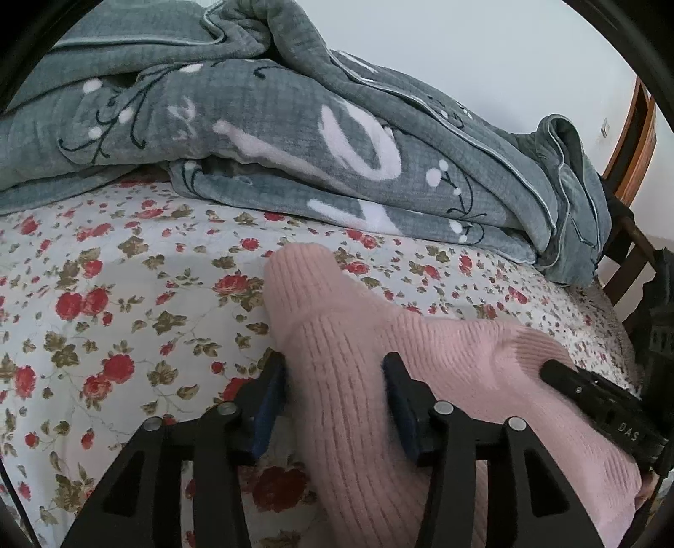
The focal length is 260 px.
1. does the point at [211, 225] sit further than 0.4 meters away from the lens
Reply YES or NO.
NO
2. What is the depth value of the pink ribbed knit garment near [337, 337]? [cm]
approximately 9.6 centimeters
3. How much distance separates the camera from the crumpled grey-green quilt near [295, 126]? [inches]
approximately 6.8 inches
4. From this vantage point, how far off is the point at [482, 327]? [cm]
approximately 15.5 centimeters
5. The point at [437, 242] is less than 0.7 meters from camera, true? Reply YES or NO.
YES
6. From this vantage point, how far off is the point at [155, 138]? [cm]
approximately 14.5 centimeters
